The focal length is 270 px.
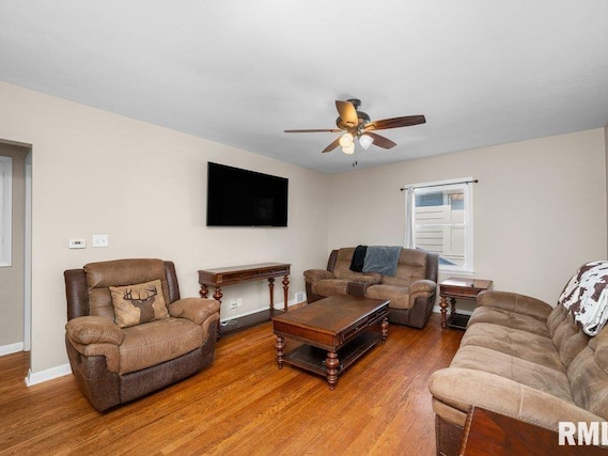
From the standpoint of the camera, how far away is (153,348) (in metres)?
2.12

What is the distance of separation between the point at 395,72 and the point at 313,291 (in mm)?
3170

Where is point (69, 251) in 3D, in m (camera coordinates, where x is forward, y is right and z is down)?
(2.60, -2.10, 0.21)

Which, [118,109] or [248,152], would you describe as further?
[248,152]

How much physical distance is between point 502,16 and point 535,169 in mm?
2656

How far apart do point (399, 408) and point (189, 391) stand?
1.61 meters

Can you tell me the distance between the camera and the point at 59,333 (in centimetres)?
256

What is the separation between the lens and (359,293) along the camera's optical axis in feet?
12.2

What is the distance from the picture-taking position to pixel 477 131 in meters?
3.10

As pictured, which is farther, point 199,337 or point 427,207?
point 427,207

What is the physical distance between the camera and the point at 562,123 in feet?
9.21

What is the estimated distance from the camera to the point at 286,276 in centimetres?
409

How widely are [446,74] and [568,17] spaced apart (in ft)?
2.26

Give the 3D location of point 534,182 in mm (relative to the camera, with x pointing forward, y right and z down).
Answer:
(3322, 2937, -583)

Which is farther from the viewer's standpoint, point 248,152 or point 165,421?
point 248,152

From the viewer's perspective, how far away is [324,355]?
2600 mm

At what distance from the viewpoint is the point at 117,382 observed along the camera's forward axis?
6.53 feet

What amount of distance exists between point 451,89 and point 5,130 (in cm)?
361

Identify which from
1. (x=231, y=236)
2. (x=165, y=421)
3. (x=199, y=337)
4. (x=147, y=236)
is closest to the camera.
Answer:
(x=165, y=421)

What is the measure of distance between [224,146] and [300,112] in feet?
4.94

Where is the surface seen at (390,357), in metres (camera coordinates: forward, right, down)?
(2.72, 0.88, 1.30)

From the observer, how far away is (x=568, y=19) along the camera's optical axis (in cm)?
144

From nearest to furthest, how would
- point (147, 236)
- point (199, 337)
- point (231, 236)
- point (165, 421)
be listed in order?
point (165, 421) < point (199, 337) < point (147, 236) < point (231, 236)
